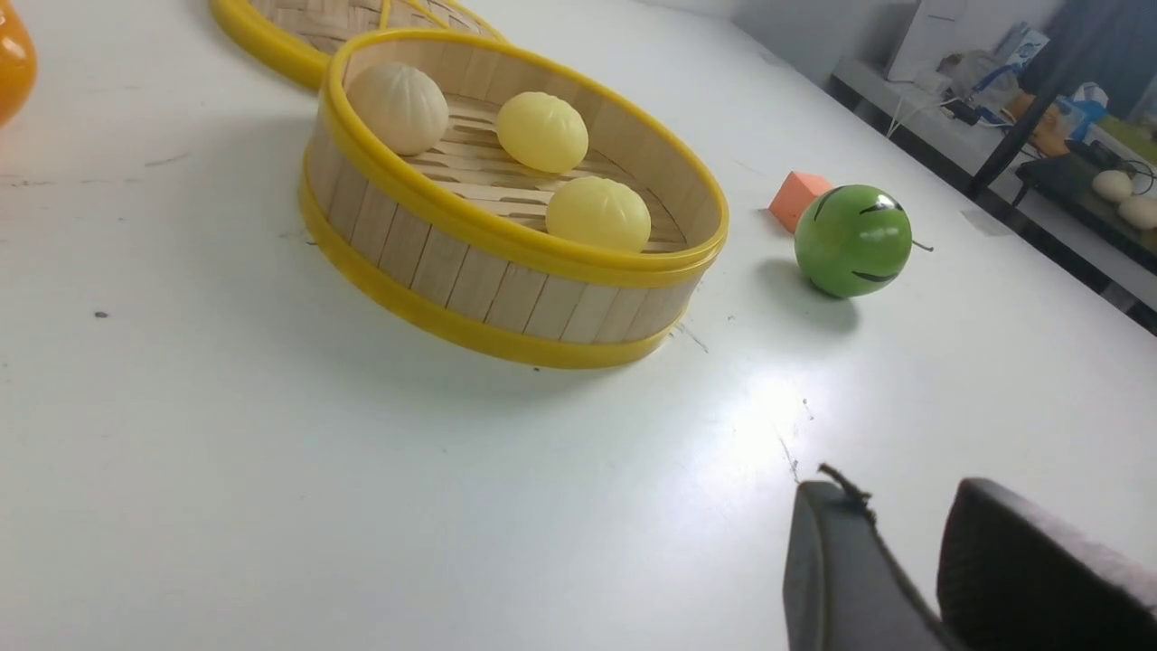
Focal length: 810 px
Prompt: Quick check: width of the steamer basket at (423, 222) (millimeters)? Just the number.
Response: 200

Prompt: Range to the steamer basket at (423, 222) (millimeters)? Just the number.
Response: 353

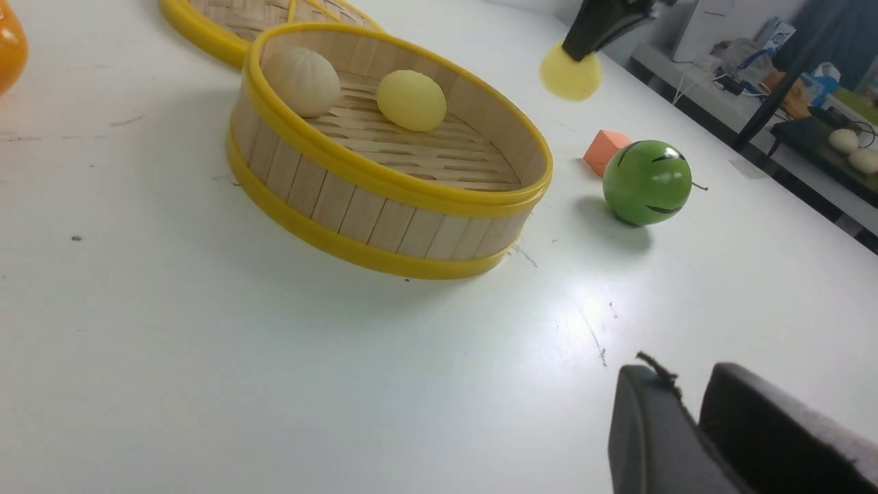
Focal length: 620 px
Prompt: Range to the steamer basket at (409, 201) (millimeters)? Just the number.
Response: 354

